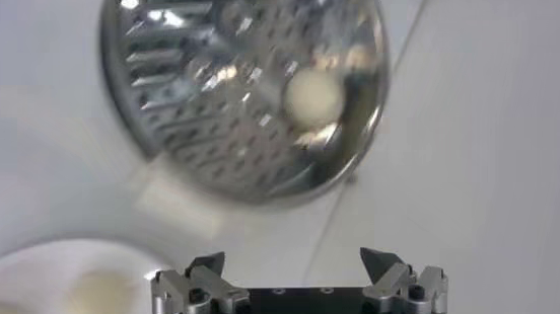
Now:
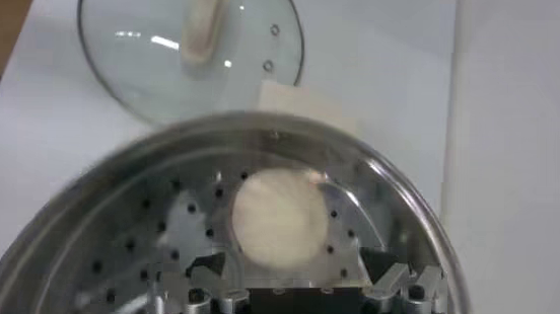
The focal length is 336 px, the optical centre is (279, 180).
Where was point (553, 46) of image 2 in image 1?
[482, 24]
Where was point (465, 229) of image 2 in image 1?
[381, 134]
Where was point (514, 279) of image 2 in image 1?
[400, 164]
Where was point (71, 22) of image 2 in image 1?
out of view
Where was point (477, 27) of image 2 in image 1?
[443, 2]
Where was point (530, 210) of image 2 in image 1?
[427, 123]
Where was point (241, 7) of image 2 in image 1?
out of view
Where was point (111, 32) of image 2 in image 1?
out of view
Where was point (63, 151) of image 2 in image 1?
out of view
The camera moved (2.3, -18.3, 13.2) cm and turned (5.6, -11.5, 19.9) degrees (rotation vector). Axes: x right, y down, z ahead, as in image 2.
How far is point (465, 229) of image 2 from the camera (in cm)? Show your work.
Match in image 1: (381, 134)
Lens distortion: small
Corrected for the turn = (381, 134) rotated by (-5.6, 11.5, -19.9) degrees = (439, 118)
Disparity in y = 118 - 229 = -111 px
Pixels from centre = 118 - 180 = -62 px
Depth = (focal length * move down - pixels from centre * move ahead) / disparity = (336 * (-18.3) - (-62) * 13.2) / (-111) = (-6148.8 - (-818.4)) / (-111) = -5330.4 / (-111) = 48.0 cm
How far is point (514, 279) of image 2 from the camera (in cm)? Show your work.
Match in image 1: (400, 164)
Lens distortion: small
Corrected for the turn = (400, 164) rotated by (-5.6, 11.5, -19.9) degrees = (472, 140)
Disparity in y = 140 - 279 = -139 px
Pixels from centre = 140 - 180 = -40 px
Depth = (focal length * move down - pixels from centre * move ahead) / disparity = (336 * (-18.3) - (-40) * 13.2) / (-139) = (-6148.8 - (-528)) / (-139) = -5620.8 / (-139) = 40.4 cm
